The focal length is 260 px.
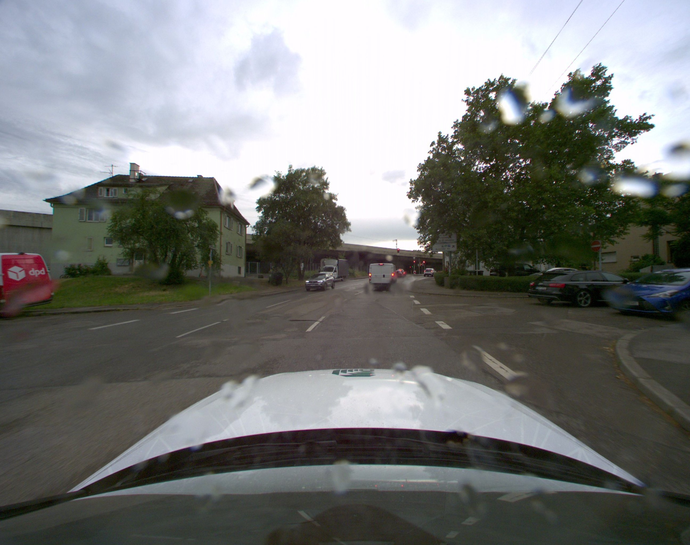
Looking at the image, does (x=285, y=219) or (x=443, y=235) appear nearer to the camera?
(x=443, y=235)

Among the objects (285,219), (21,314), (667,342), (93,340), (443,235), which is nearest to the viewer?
(667,342)

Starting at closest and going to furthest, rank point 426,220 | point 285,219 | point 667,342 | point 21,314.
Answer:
point 667,342, point 21,314, point 426,220, point 285,219

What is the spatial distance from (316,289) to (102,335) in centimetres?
1623

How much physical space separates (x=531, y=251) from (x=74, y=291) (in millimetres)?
32505

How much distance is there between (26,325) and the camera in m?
8.79

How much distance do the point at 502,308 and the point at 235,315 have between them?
10.4 metres

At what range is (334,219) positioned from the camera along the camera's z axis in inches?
1327

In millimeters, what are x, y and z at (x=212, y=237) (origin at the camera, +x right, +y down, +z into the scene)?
(-11604, -2759, 21730)

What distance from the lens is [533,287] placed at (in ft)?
37.2

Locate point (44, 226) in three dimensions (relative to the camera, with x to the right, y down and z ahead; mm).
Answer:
(-39326, -5685, 33198)

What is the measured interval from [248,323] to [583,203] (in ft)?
72.4

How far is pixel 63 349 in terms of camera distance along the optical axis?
18.6 ft

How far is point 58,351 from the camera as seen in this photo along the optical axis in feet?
18.2

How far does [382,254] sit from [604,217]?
51.9 metres

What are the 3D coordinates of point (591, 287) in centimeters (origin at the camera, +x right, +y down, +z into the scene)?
(950, 63, 1014)

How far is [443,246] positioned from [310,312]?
1499cm

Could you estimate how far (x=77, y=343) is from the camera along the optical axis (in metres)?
6.28

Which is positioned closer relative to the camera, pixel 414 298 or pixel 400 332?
pixel 400 332

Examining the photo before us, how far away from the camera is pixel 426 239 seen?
974 inches

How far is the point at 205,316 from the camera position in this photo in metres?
10.1

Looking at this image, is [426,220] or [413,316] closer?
[413,316]

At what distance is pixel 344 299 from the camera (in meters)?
15.2
